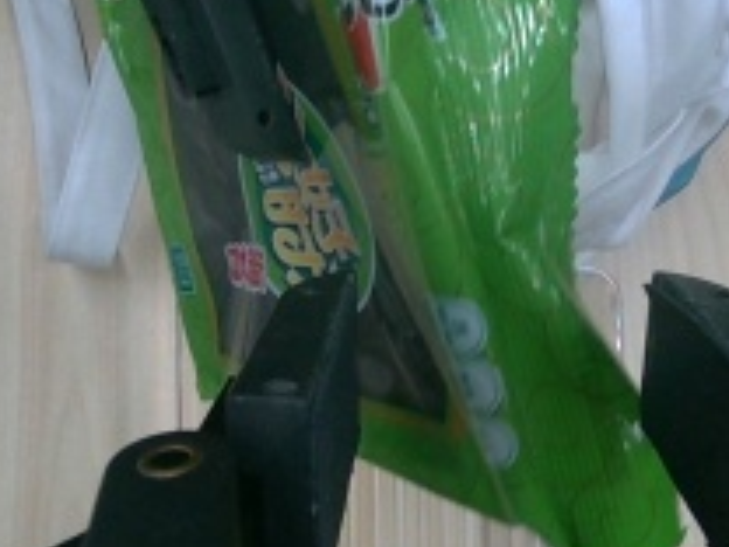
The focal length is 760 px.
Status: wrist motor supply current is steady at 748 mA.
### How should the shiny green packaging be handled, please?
Grip gently, without crushing it

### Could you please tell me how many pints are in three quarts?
Six pints

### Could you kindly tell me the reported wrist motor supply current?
748 mA

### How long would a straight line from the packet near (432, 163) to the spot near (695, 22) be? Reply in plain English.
8.0 inches or so.

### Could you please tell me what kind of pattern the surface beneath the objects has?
Light wood grain

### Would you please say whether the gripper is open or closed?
Open

